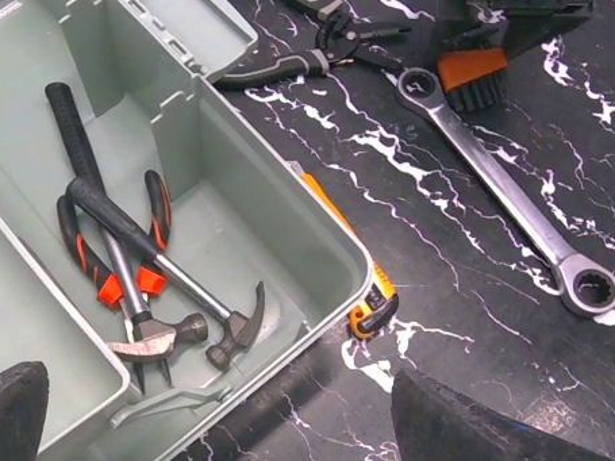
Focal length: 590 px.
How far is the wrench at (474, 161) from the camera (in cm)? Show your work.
Real size ≈ 23.3 cm
Edge pixels: (399, 77), (607, 310)
Size in the image = √((607 - 399)² + (310 - 77)²) = 312 px
Depth = focal length · real size / size in the image = 590 · 23.3 / 312 = 44.1 cm
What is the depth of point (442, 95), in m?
0.458
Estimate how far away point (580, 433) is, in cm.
38.1
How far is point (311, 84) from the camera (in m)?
0.472
